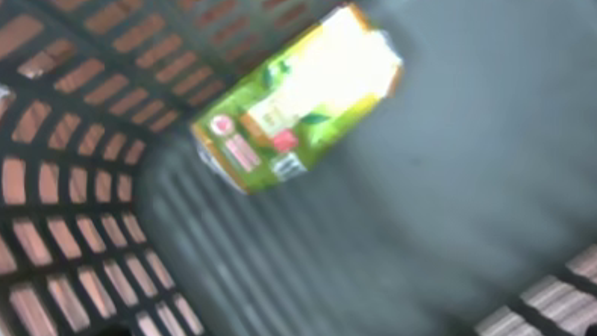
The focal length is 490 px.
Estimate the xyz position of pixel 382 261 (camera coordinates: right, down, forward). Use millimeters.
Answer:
(59, 64, 335)

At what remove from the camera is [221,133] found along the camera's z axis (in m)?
0.320

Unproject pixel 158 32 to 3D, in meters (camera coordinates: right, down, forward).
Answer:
(-0.068, -0.066, 0.250)

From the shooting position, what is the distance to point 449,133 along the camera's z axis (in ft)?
1.110

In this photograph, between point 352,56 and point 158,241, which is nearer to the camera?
point 352,56

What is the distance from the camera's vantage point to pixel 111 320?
0.258 meters

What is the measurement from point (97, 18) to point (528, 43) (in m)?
0.276

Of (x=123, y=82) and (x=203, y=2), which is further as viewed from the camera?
(x=123, y=82)

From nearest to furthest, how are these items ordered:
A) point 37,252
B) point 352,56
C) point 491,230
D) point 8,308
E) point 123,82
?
point 8,308 < point 37,252 < point 123,82 < point 352,56 < point 491,230

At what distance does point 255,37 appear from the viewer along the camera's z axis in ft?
0.999

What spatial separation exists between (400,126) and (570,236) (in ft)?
0.458

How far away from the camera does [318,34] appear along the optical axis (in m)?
0.313

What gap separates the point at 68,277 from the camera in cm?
25.1

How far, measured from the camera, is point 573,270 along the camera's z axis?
0.292m

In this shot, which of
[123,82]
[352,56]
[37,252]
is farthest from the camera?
[352,56]

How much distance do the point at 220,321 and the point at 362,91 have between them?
18.2 cm

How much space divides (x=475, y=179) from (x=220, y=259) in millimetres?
186

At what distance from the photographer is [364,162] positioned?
1.126 feet

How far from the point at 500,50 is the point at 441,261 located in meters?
0.155

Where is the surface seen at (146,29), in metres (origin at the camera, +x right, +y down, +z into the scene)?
(-0.071, -0.066, 0.243)

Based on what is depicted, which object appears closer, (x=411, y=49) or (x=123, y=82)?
(x=123, y=82)

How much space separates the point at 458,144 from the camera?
33.7 cm

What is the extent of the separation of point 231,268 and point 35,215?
0.133 m
